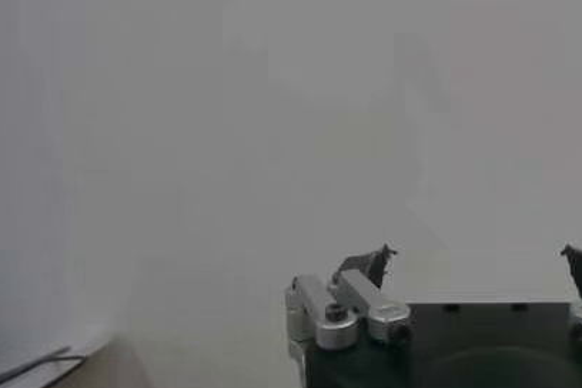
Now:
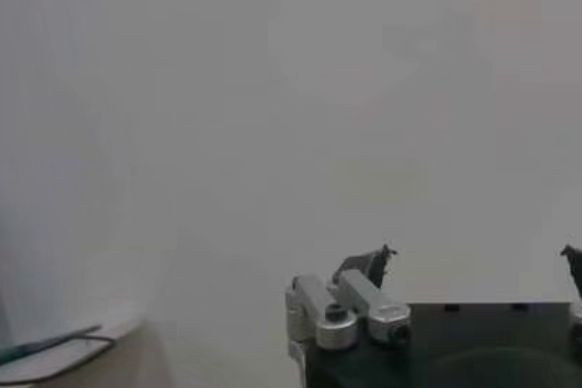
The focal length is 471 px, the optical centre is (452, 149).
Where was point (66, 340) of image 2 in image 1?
[35, 365]
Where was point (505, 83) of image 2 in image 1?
[447, 54]
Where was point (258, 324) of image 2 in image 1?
[235, 320]
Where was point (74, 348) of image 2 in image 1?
[45, 371]
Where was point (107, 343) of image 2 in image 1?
[79, 361]
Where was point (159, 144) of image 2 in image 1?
[104, 156]
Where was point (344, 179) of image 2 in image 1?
[301, 166]
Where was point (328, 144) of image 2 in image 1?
[280, 134]
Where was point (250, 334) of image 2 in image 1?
[227, 331]
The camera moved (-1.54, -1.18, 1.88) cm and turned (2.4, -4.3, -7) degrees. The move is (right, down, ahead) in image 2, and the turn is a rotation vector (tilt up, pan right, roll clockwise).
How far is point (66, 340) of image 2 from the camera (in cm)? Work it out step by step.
Same point in image 1: (35, 365)
Lens distortion: too large to triangulate
Depth ≈ 60.0 cm
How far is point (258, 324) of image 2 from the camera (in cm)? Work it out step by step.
Same point in image 1: (235, 320)
Lens distortion: small
With the camera's turn undone = (235, 320) rotated by (-2.4, 4.3, 7) degrees = (254, 311)
Disparity in y = 311 − 324 = -13 px
Pixels from centre = 311 − 149 = 162 px
Depth = (focal length × move down − pixels from centre × move ahead) ÷ disparity = (471 × (-1.18) − 162 × 1.88) ÷ (-13) = (-555.78 − 304.56) ÷ (-13) = -860.34 ÷ (-13) = 66.2 cm
